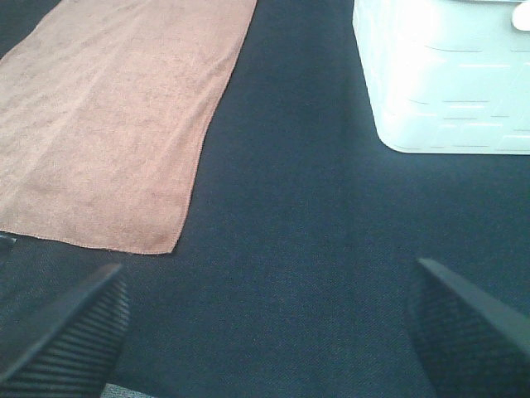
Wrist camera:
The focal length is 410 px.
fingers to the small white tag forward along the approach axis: 7 inches
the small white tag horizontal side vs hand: right
